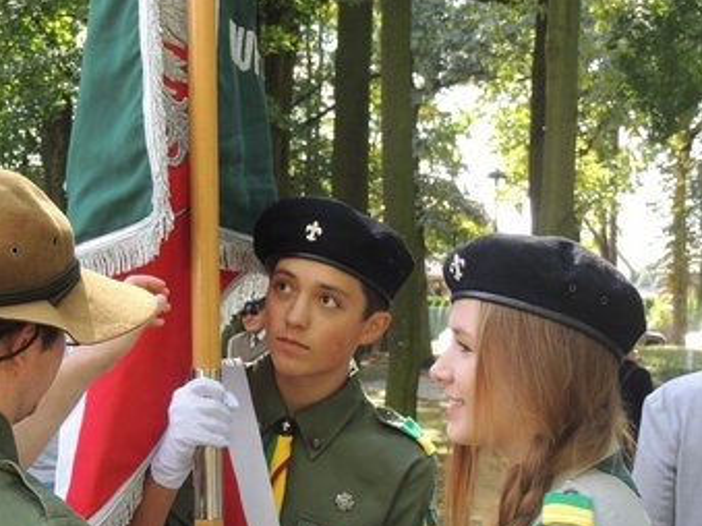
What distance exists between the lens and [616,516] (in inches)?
87.3

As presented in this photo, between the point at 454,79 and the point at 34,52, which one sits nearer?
the point at 34,52

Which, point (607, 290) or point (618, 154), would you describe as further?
point (618, 154)

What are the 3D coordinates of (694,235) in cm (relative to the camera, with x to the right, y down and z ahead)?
(1421, -113, 6150)

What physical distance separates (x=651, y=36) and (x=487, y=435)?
21957 mm

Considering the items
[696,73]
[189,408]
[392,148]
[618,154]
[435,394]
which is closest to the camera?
[189,408]

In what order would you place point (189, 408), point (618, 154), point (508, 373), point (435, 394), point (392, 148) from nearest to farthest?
point (508, 373) → point (189, 408) → point (392, 148) → point (435, 394) → point (618, 154)

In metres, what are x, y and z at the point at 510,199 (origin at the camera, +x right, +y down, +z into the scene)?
(4.13, -1.63, 38.35)

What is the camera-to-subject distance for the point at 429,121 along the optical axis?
117 feet

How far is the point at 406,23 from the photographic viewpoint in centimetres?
1409

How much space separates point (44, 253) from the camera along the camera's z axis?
2.16m

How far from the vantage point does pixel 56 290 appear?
7.15 ft

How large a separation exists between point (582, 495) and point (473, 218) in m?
38.6

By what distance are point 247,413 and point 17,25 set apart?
591 inches

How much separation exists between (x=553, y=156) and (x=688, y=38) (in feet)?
37.2

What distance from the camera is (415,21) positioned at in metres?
33.1

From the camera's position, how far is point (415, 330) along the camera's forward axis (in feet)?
47.5

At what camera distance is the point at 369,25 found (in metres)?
16.3

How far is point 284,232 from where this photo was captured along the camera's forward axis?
3386 millimetres

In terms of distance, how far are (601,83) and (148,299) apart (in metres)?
23.6

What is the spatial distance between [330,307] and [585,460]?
113cm

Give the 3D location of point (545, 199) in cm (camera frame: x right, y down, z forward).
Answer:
(173, -56, 1315)

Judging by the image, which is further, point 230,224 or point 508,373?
point 230,224
